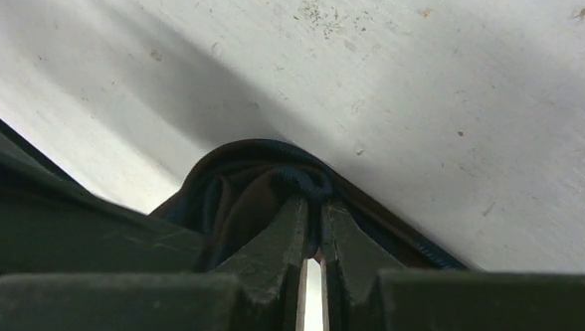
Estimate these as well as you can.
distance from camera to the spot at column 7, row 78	25.7 centimeters.
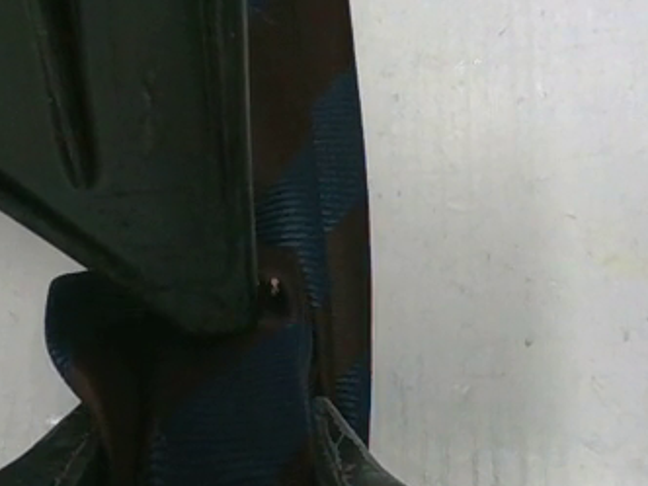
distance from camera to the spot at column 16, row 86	10.3 centimeters.
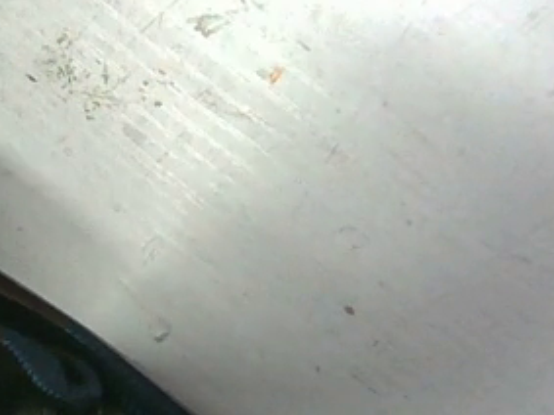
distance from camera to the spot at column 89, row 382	13.5 centimeters.
